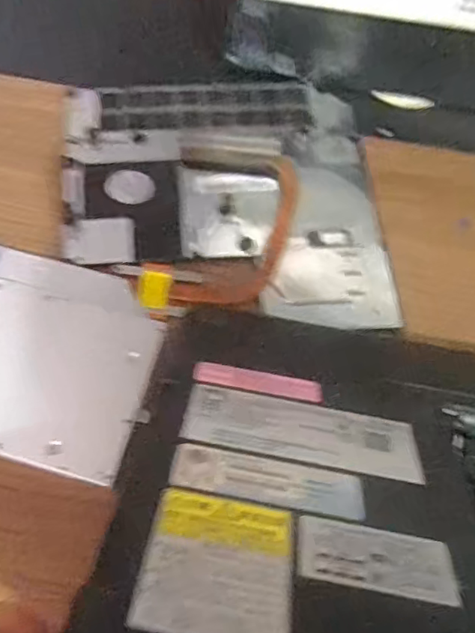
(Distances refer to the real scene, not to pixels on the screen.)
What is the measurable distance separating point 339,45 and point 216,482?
357mm

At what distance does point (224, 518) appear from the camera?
0.620 feet

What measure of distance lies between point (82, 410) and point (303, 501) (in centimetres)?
15.7

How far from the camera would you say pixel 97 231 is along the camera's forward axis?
38.2 centimetres

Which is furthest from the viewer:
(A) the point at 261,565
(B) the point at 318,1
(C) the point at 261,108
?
(C) the point at 261,108

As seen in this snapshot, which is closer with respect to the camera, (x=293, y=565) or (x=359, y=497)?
(x=293, y=565)

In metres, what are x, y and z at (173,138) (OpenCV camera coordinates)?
(-0.047, -0.126, 0.426)

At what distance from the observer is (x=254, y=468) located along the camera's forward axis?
215mm

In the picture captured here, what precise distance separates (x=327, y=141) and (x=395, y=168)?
52mm

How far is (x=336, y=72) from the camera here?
0.454 m

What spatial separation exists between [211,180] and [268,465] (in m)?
0.247

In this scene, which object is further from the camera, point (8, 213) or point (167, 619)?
point (8, 213)

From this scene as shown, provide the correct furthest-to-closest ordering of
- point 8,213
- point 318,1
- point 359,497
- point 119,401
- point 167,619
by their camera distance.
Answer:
point 8,213
point 318,1
point 119,401
point 359,497
point 167,619

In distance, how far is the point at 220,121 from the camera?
442 millimetres

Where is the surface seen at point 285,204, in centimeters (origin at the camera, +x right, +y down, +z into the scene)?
(3.2, -7.4, 40.5)

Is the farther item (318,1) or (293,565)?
(318,1)

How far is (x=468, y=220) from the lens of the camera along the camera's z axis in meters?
0.419

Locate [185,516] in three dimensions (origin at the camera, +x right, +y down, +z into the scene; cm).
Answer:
(-1.8, 6.8, 18.7)

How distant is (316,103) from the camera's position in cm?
45.6

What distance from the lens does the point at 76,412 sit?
313mm

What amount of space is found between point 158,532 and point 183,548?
0.011m

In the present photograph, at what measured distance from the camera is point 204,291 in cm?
36.7

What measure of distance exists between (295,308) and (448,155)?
0.173 m
